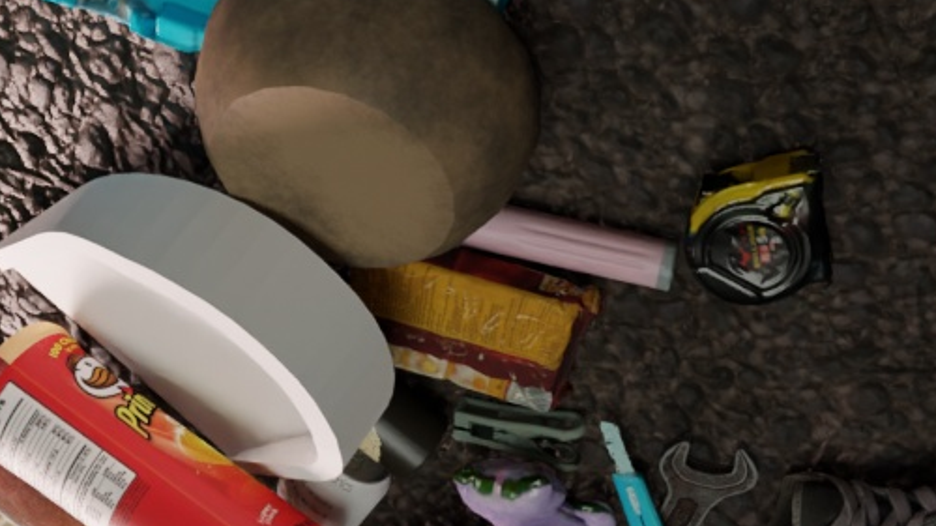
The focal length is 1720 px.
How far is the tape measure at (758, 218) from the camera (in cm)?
84.5
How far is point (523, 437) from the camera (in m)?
0.959
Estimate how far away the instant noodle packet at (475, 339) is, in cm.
90.5
